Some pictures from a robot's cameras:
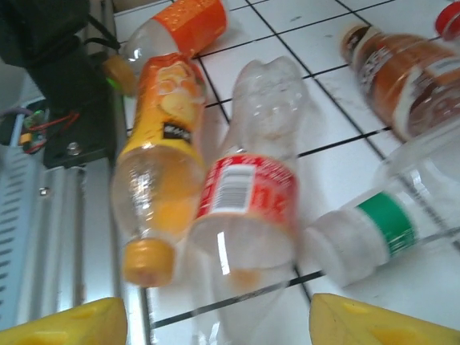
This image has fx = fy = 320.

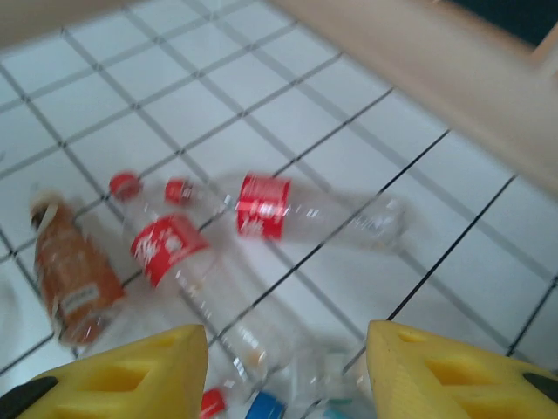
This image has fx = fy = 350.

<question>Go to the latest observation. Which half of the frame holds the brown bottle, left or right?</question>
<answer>left</answer>
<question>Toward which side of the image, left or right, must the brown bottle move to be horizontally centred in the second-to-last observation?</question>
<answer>left</answer>
